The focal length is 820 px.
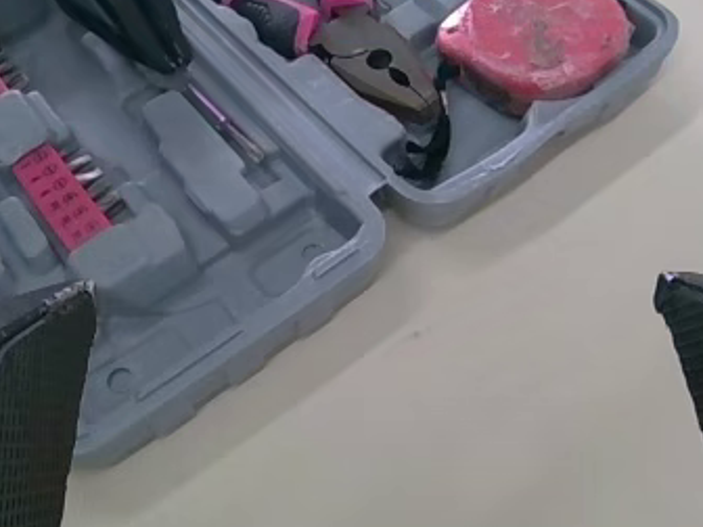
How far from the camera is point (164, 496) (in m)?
0.228

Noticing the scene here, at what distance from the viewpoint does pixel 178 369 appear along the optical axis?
223 mm

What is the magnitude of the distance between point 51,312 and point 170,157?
0.624 ft

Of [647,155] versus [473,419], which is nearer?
[473,419]

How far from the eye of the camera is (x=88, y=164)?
0.904 ft

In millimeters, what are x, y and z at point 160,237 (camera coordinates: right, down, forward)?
(-60, -8, 254)

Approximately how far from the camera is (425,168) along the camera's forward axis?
27.0 centimetres

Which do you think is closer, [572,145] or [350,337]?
[350,337]

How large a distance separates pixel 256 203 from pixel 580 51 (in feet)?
0.391

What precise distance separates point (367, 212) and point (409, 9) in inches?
3.89

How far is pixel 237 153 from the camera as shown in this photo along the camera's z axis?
275 mm

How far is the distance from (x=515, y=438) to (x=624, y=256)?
70 mm

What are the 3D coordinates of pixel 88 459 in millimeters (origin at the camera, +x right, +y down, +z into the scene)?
(-70, 52, 217)

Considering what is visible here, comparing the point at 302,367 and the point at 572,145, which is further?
the point at 572,145

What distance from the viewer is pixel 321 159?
264 millimetres

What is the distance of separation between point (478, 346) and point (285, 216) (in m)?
0.072

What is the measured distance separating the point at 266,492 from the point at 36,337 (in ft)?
0.513

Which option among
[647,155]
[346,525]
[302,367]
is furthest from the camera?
[647,155]

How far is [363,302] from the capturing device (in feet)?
0.845

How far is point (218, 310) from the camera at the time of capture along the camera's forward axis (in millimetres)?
249

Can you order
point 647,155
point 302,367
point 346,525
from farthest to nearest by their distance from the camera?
point 647,155 → point 302,367 → point 346,525

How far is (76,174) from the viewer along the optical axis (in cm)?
27.1

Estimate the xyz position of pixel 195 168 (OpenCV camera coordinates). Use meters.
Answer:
(-0.052, -0.032, 0.269)
